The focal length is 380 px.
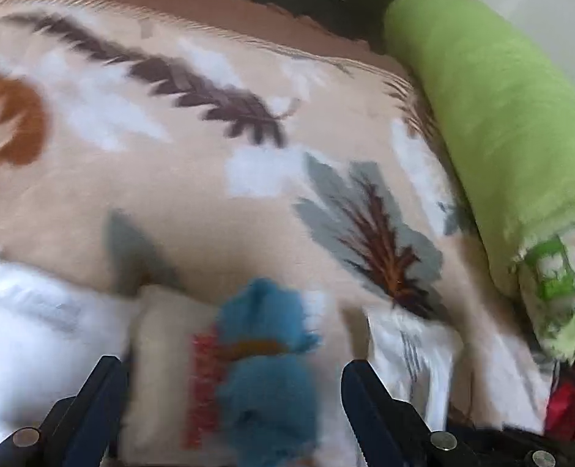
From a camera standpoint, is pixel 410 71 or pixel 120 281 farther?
pixel 410 71

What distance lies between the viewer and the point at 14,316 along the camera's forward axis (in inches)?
4.25

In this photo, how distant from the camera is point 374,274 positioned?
0.808 ft

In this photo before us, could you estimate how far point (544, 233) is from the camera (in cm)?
22.1

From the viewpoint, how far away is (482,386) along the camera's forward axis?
256 mm

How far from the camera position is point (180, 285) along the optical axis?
0.17 meters

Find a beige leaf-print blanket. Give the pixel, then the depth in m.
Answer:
[91,192], 0.159 m

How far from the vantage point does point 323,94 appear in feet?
1.06

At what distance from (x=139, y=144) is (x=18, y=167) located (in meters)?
0.07

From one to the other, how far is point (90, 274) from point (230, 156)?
0.377 ft

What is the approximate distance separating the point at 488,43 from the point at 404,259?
10.24 inches

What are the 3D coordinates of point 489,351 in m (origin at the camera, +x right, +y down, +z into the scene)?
(0.176, 0.093, 0.278)

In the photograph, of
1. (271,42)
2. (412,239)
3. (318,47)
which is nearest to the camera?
(412,239)

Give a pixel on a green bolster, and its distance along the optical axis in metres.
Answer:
(512, 136), 0.263 metres

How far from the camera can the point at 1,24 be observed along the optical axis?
0.560ft

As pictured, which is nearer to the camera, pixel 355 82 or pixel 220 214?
pixel 220 214

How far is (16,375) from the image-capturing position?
10.0cm

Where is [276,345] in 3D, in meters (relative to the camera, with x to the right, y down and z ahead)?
(-0.004, 0.042, 0.138)

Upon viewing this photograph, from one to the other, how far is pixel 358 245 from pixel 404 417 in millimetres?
172
